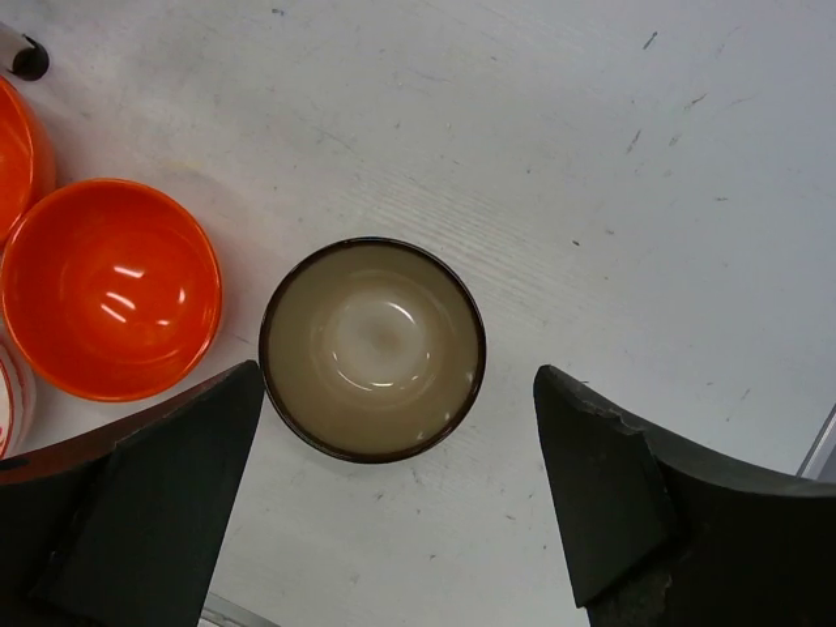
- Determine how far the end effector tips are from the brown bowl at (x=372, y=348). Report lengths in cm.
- about 15.4 centimetres
